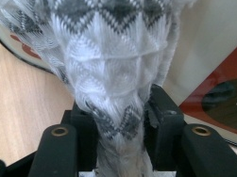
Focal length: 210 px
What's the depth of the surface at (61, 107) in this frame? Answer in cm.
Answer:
Close to 15.8 cm.
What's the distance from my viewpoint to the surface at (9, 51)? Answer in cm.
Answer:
Its depth is about 17.5 cm.
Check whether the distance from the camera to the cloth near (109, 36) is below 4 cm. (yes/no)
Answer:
No
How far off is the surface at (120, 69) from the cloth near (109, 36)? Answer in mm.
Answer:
It comes to 11 mm.
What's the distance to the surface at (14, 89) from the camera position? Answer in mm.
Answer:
I'd say 168 mm.
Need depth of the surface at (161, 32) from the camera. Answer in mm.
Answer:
The camera is 64 mm from the surface at (161, 32).
